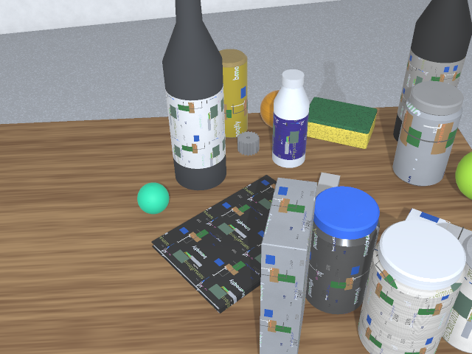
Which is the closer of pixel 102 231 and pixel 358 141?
pixel 102 231

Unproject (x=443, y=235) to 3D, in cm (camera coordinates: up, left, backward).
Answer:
(-5.5, -19.5, -51.1)

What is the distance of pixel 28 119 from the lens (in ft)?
8.310

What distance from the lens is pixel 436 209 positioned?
741 millimetres

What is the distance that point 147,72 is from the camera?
2.852 metres

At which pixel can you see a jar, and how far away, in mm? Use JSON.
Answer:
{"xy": [428, 133], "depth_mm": 714}

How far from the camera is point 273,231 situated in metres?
0.451

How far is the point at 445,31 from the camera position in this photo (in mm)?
721

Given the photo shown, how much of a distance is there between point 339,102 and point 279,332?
0.475 metres

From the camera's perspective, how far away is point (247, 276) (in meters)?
0.644

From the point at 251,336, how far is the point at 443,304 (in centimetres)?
20.7

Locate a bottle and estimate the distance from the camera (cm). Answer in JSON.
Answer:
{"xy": [290, 121], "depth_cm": 76.1}

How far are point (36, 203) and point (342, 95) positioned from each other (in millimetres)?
2090

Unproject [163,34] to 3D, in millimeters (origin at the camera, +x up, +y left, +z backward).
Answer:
(839, 427, -3201)

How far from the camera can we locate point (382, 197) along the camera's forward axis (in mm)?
761

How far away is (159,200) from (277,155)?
197 mm

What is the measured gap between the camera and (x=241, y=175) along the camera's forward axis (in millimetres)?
802

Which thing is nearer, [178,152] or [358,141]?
[178,152]
